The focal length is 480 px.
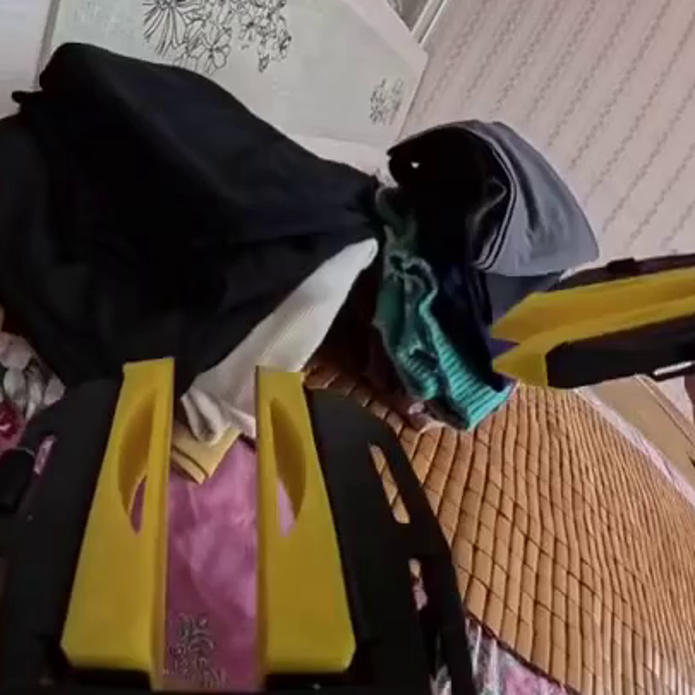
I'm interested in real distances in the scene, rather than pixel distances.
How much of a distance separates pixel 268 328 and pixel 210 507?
0.519 feet

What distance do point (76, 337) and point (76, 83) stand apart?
16.0 centimetres

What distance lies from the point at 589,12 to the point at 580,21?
0.060 m

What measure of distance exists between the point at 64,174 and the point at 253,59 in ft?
2.312

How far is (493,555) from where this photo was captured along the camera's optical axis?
481 mm

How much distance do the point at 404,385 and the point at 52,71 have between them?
0.458 meters

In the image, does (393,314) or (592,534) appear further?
(592,534)

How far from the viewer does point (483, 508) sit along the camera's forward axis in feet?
1.757

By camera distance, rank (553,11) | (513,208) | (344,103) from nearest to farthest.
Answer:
(513,208) → (344,103) → (553,11)

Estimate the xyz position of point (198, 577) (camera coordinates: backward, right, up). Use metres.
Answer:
(-0.329, -0.107, -0.176)

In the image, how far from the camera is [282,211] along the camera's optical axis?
11.23 inches

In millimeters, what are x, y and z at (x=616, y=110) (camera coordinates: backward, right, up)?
(-1841, 1221, 998)

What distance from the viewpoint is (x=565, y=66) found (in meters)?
1.838

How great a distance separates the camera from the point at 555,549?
0.563 m

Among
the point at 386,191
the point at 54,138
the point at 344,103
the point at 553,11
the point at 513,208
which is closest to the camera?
the point at 54,138

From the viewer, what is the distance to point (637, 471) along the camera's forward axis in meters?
1.027

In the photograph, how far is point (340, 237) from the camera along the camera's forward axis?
1.297 ft

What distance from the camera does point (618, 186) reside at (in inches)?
77.64

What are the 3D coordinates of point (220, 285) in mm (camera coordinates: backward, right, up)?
(-238, -64, 32)

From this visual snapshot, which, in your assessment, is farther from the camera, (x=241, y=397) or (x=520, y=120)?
(x=520, y=120)

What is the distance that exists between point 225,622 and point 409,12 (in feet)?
7.544

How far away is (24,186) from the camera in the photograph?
0.774 ft

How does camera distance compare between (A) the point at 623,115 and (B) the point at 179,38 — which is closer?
(B) the point at 179,38
